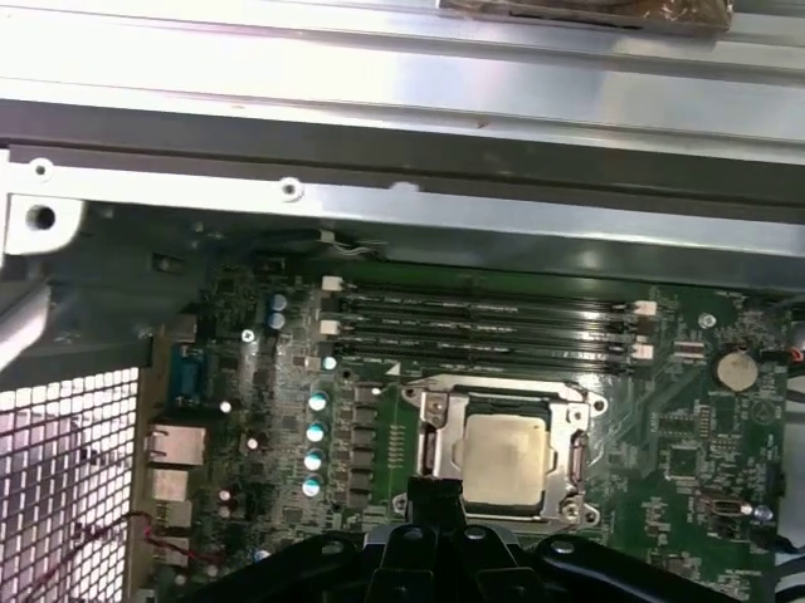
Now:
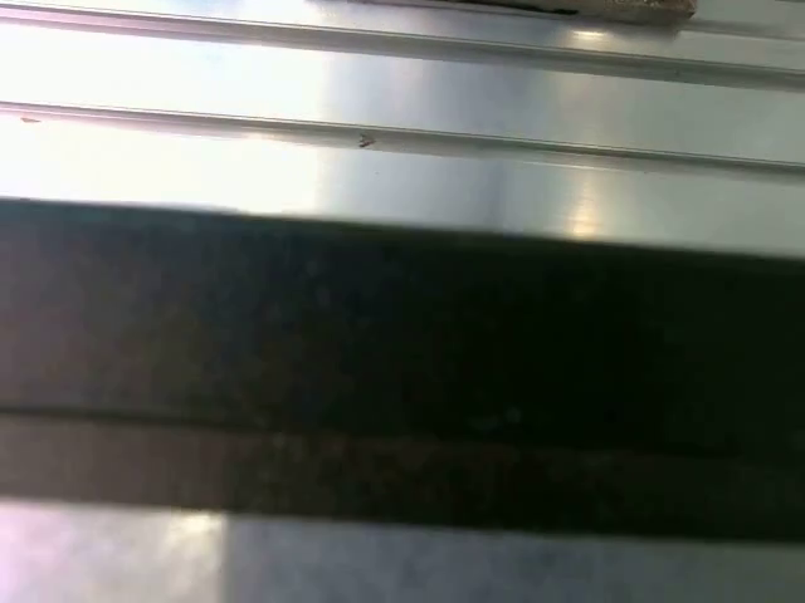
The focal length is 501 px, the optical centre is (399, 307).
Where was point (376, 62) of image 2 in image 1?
[488, 64]
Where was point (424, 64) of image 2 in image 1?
[521, 66]
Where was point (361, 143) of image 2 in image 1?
[479, 125]
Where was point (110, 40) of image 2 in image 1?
[295, 47]
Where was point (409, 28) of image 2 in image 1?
[512, 39]
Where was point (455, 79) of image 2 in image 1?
[546, 78]
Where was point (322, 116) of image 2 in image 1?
[450, 104]
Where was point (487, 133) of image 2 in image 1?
[568, 118]
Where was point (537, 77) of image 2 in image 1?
[606, 76]
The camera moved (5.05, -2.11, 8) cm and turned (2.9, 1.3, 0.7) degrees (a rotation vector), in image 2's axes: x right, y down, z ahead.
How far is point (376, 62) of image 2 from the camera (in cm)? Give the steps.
Same point in image 1: (488, 64)
Lens distortion: small
Without the rotation = (488, 64) rotated by (-2.9, -1.3, -0.7) degrees = (472, 94)
Shift in x = 472 - 376 = 96 px
Pixels from centre = 472 - 399 = 73 px
Depth = (focal length * move right - pixels from centre * move ahead) / shift = (501 * 5.05 - 73 * 8) / 96 = (2530.05 - 584) / 96 = 1946.05 / 96 = 20.3 cm
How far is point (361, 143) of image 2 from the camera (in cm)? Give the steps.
Same point in image 1: (479, 125)
Lens distortion: small
Without the rotation = (479, 125) rotated by (-2.9, -1.3, -0.7) degrees = (464, 153)
Shift in x = 464 - 361 = 103 px
Pixels from centre = 464 - 399 = 65 px
Depth = (focal length * move right - pixels from centre * move ahead) / shift = (501 * 5.05 - 65 * 8) / 103 = (2530.05 - 520) / 103 = 2010.05 / 103 = 19.5 cm
